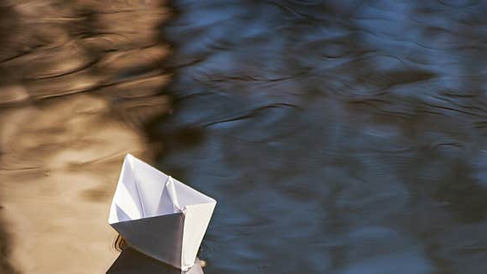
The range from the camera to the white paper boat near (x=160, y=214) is 193 cm.
